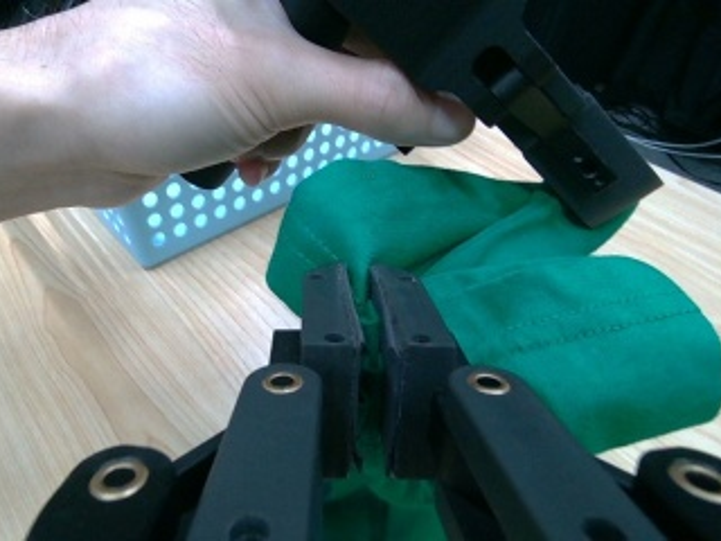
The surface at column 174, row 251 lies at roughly 30.5 cm from the camera.
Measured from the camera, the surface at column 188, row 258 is 31.3 cm away.
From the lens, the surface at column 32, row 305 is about 27.1 cm away.
